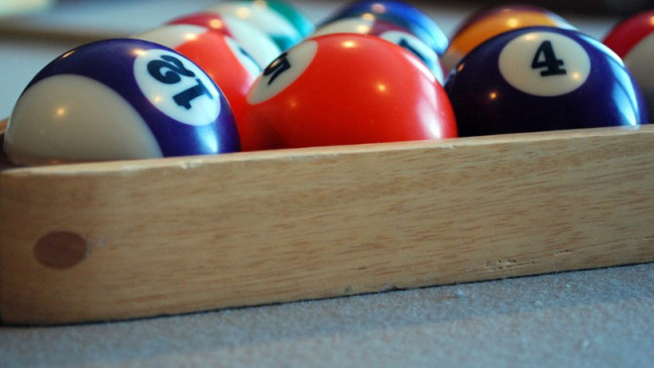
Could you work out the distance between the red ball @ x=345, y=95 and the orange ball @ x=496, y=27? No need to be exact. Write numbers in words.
fifteen centimetres
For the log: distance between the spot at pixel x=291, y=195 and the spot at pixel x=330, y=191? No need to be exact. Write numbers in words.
one centimetre
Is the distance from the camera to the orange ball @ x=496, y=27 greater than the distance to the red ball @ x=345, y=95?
yes
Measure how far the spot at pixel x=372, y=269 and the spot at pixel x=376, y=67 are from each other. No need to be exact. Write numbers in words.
six centimetres
